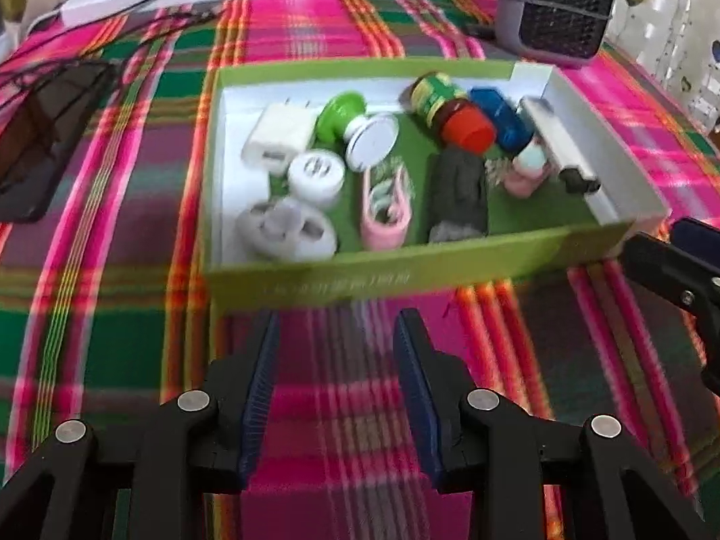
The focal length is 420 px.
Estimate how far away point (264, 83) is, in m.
0.245
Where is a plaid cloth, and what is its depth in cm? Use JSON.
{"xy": [15, 332], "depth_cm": 15.2}
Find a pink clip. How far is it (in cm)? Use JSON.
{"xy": [380, 237], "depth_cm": 18.0}
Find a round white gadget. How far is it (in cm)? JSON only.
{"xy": [316, 173], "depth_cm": 19.8}
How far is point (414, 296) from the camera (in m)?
0.179
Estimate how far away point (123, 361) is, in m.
0.151
